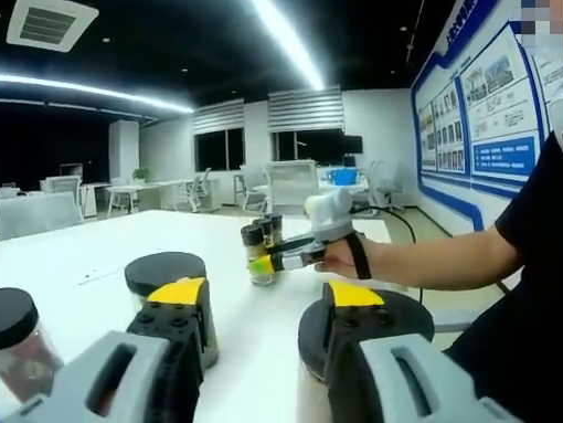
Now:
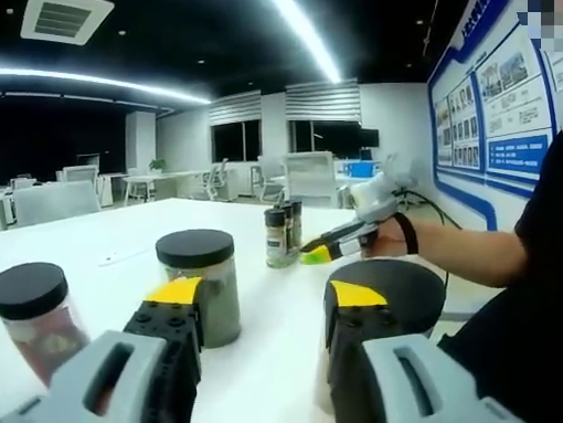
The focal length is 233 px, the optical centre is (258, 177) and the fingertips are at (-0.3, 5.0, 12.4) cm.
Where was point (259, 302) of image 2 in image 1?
[239, 323]
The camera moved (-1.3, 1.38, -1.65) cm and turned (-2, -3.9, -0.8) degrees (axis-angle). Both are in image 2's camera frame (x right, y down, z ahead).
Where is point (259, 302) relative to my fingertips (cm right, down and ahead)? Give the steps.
Match in image 1: (239, 323)
Lens distortion: too large to triangulate
Depth ≈ 30.6 cm
Right of the camera ≈ 0.3 cm
Down from the camera ≈ 18.1 cm
Offset = (right, down, depth) − fingertips = (0.3, 18.1, 30.6) − (-0.3, 5.0, 12.4) = (0.6, 13.1, 18.2) cm
Between the fingers? no
